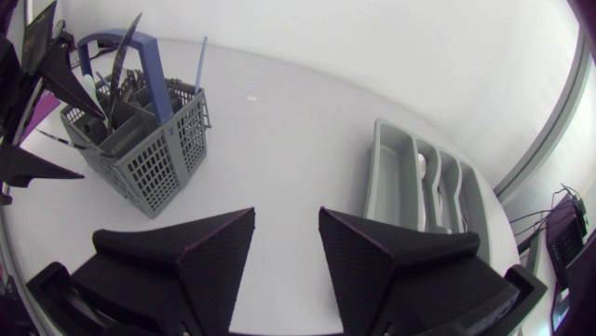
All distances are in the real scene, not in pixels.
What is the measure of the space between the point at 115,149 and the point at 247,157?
20.5 centimetres

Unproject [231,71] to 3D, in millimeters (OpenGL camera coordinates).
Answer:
(-164, 242, -548)

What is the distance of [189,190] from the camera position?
0.905ft

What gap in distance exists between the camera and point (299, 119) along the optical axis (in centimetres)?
43.8

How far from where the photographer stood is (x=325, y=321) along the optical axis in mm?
186

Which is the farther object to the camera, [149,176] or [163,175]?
[163,175]

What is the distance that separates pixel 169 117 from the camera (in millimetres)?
190

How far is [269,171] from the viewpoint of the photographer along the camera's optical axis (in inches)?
12.92

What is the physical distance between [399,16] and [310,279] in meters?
0.653

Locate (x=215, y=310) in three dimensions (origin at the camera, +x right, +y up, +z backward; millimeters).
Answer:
(-29, -60, -63)

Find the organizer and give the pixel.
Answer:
(382, 177)

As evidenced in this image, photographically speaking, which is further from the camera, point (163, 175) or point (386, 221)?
point (386, 221)

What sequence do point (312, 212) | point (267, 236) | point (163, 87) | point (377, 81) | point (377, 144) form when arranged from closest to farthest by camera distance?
point (163, 87), point (267, 236), point (312, 212), point (377, 144), point (377, 81)

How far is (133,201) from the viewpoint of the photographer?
0.214 metres

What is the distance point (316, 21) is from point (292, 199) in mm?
535

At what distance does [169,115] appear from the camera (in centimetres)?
18.9

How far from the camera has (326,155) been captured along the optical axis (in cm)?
37.7

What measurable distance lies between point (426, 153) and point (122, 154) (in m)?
0.525
